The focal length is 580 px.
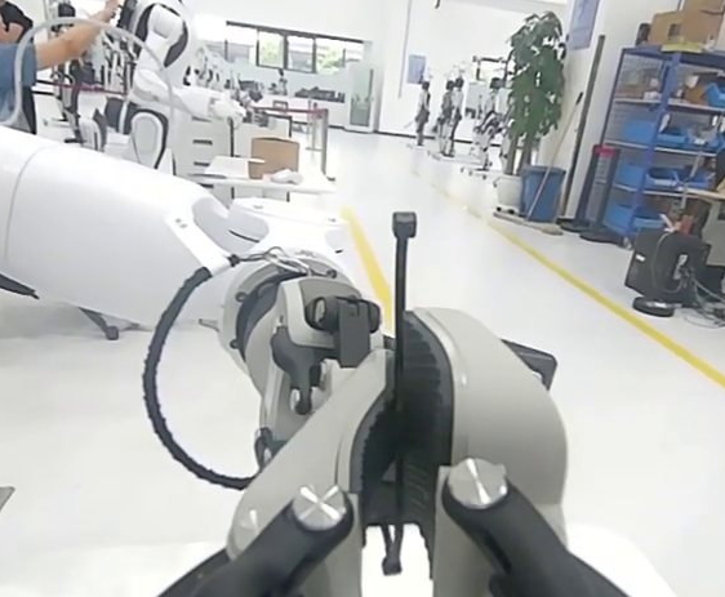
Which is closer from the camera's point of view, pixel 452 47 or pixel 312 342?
pixel 312 342

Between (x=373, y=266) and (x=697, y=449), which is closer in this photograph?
(x=697, y=449)

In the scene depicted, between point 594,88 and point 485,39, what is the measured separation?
250.5 centimetres

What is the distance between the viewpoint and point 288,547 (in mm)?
77

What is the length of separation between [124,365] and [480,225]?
12.135 ft

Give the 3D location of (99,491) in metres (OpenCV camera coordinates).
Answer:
(-0.713, 0.538, 1.569)

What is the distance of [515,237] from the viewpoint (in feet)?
16.17

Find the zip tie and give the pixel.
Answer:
[399,275]

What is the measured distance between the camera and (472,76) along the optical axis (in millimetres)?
7034

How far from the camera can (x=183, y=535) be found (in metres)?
1.44

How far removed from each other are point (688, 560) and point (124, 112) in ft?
8.99

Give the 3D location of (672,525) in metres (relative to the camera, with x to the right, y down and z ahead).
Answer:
(0.933, 0.686, 1.607)

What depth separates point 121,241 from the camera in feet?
1.01

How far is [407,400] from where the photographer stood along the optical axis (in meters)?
0.12

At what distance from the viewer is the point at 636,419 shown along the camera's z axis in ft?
7.23

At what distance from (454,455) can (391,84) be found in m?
7.67

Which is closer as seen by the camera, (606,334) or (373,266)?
(606,334)

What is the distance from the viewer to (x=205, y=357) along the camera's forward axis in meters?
2.38
